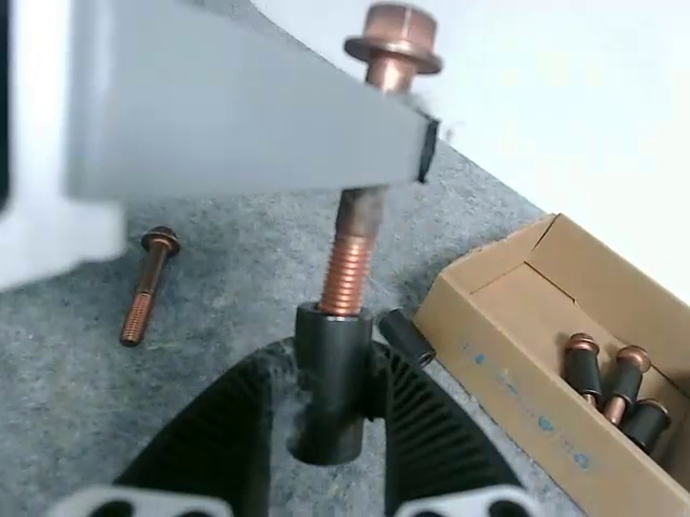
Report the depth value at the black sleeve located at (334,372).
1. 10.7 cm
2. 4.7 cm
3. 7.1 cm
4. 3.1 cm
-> 1
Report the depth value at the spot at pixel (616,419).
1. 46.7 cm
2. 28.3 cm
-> 2
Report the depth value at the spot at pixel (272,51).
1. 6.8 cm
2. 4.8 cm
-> 1
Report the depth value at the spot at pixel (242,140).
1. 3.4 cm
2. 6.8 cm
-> 2
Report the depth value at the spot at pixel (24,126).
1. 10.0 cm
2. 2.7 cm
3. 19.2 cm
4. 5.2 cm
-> 4
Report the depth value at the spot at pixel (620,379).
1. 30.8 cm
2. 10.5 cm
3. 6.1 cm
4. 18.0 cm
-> 1
